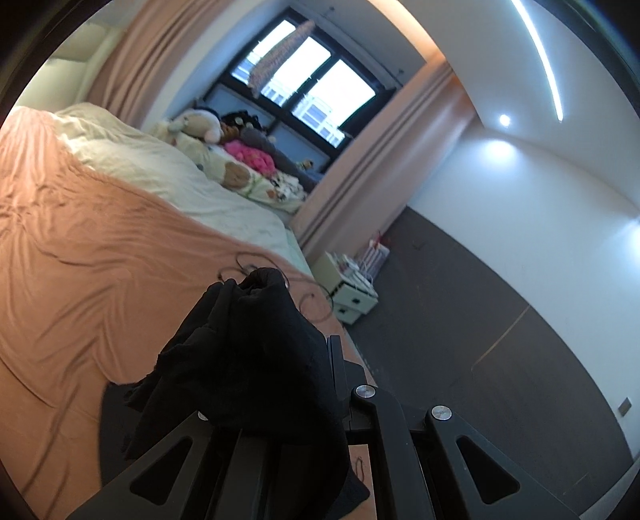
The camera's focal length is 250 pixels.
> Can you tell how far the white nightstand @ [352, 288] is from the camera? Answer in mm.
It's roughly 1684 millimetres from the lens.
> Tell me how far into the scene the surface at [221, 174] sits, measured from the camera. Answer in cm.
It's about 135.1 centimetres away.
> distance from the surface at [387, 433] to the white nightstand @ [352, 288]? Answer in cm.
I'd say 163.7 centimetres.
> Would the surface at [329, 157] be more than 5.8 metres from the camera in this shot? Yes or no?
no
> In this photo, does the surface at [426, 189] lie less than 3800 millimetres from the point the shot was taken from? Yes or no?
yes
